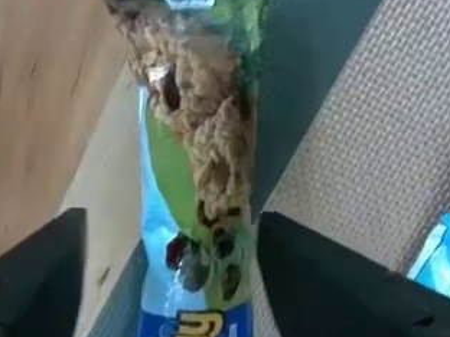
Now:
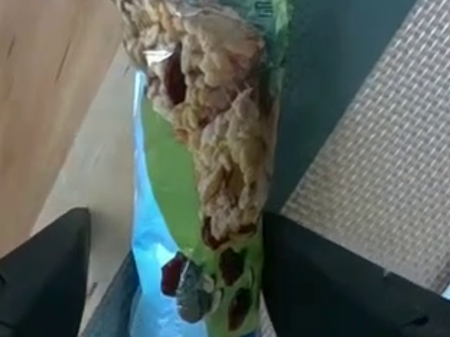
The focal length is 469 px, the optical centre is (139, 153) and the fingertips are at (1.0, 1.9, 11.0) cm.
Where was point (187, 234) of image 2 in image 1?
[186, 217]
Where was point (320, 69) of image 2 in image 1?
[294, 84]
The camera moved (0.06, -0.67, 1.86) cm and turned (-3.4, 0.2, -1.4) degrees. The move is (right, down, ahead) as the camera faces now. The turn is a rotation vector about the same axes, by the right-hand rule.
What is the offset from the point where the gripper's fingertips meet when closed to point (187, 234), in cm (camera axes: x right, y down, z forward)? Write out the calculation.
Same point in image 1: (186, 217)
Lens distortion: small
Without the rotation = (186, 217) rotated by (3.4, -0.2, 1.4) degrees = (183, 190)
Parallax in y = 190 − 234 = -44 px
Pixels from centre = 190 − 153 = 37 px
Depth = (focal length × move down − pixels from centre × move ahead) / parallax = (469 × (-0.67) − 37 × 1.86) / (-44) = (-314.23 − 68.82) / (-44) = -383.05 / (-44) = 8.7 cm
Right of the camera = (x − centre x) × depth / focal length = (187 − 139) × 8.7 / 469 = 0.9 cm
Down from the camera = (y − centre y) × depth / focal length = (234 − 153) × 8.7 / 469 = 1.5 cm
From the fingertips = (right, down, depth) − fingertips = (0.9, 1.5, 8.7) − (1.0, 1.9, 11.0) = (-0.1, -0.4, -2.3) cm
Is that point where the fingertips would close? maybe
